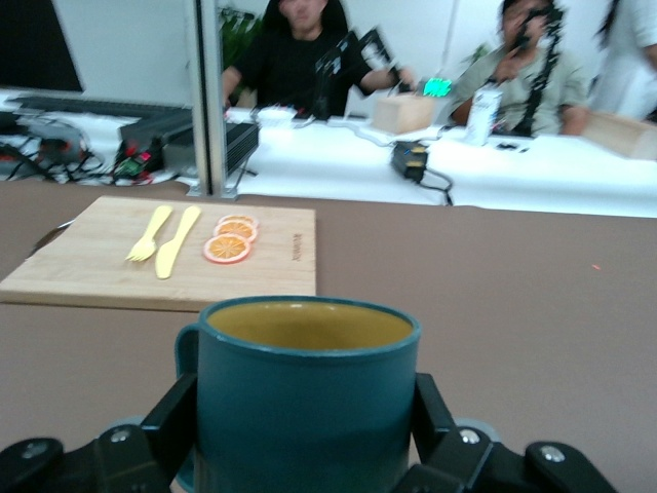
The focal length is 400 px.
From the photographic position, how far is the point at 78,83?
0.851 meters

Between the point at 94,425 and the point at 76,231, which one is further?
the point at 76,231

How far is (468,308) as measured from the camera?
0.462 meters

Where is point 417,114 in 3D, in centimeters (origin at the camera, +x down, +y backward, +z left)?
(-42.4, -123.4, -26.6)

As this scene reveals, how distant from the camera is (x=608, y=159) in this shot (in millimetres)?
1151

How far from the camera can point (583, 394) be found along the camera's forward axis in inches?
14.34

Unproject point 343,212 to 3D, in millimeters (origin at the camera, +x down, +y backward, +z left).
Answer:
(-65, -663, -19)

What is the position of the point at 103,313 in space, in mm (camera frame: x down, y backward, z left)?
(64, -405, 234)

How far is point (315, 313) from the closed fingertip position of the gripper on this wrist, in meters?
0.037

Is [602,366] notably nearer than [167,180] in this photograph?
Yes

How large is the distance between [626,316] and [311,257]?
1.277 feet

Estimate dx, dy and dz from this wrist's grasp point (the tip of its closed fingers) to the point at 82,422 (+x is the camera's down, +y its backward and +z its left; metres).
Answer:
(0.068, -0.134, 0.178)

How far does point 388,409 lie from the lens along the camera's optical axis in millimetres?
114

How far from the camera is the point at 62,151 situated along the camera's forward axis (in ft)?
2.479

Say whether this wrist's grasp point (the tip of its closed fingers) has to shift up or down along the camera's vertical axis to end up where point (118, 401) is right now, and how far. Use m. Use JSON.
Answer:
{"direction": "down", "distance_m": 0.058}

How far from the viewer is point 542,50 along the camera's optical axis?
152.9 cm

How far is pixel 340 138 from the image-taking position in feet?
3.613

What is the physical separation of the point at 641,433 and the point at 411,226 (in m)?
0.385

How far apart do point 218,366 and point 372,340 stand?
67 millimetres

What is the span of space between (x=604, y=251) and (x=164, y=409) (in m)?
0.695

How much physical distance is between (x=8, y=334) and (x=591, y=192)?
104.0cm

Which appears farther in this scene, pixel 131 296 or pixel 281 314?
pixel 131 296

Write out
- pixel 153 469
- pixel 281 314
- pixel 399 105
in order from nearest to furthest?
1. pixel 153 469
2. pixel 281 314
3. pixel 399 105

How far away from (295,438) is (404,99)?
122.7cm

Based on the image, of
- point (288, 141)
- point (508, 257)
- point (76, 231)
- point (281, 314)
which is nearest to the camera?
point (281, 314)

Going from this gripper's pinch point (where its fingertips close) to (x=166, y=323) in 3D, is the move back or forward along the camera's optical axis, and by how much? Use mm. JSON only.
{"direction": "forward", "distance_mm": 236}

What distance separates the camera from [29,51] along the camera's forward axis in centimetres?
81.5
